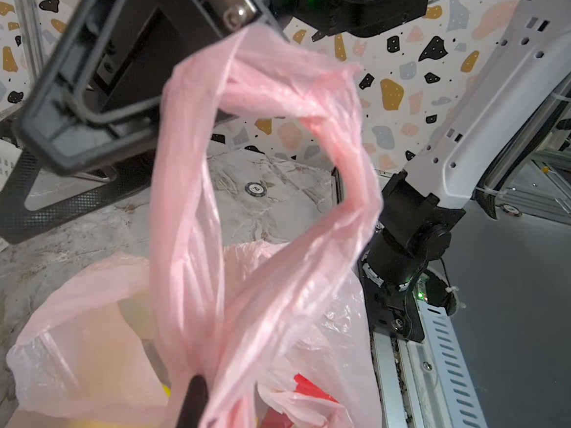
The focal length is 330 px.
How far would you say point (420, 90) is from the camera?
0.710 meters

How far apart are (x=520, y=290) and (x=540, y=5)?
1.344 feet

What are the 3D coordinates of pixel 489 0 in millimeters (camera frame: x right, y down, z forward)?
(329, -338, 634)

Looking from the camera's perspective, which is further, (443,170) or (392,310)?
(392,310)

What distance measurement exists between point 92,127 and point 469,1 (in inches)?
29.02

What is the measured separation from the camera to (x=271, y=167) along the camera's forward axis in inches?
26.96

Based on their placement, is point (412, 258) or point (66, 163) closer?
point (66, 163)

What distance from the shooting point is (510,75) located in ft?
1.192

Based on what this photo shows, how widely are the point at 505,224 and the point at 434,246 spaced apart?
0.388m

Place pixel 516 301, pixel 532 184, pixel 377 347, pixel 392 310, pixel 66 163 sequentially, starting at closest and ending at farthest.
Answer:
pixel 66 163 < pixel 377 347 < pixel 392 310 < pixel 516 301 < pixel 532 184

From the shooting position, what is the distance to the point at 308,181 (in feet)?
2.248

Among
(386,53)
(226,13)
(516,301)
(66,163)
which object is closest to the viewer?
(66,163)

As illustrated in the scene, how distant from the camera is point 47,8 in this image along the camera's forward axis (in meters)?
0.598

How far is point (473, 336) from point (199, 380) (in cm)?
50.5

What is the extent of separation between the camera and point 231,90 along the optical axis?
0.082 metres

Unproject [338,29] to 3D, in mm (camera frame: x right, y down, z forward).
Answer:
(29, -102, 203)

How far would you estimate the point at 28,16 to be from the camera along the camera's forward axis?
1.932ft

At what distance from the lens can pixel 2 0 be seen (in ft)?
1.768

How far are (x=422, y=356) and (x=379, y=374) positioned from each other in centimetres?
6.7

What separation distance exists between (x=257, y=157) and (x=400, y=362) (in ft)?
1.407

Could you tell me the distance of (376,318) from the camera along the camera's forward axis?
1.532 ft

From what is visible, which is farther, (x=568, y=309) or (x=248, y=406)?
(x=568, y=309)

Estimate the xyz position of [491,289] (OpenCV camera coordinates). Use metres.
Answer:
(0.304, 0.107, 0.591)
